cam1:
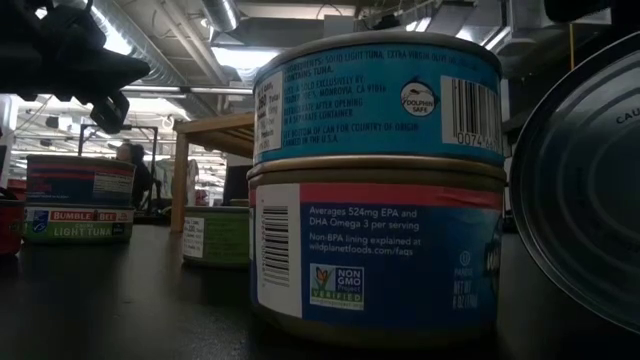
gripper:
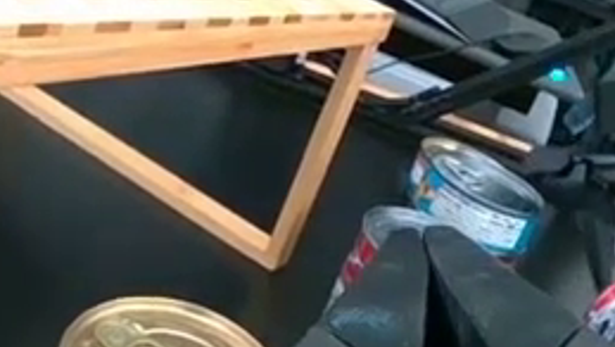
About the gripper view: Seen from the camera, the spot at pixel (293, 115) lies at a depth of 69.2 cm.
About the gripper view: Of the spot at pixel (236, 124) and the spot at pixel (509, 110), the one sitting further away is the spot at pixel (509, 110).
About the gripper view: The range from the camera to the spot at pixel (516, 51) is 81.7 cm.
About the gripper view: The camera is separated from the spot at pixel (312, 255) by 49.0 cm.
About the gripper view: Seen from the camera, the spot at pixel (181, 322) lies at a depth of 31.3 cm.
